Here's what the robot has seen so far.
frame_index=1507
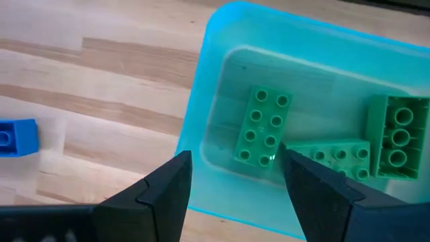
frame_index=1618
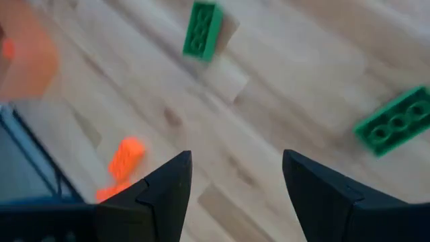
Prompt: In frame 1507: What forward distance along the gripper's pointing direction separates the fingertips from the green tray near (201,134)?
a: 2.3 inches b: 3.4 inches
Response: b

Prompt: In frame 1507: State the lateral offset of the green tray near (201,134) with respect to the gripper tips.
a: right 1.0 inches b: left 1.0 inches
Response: b

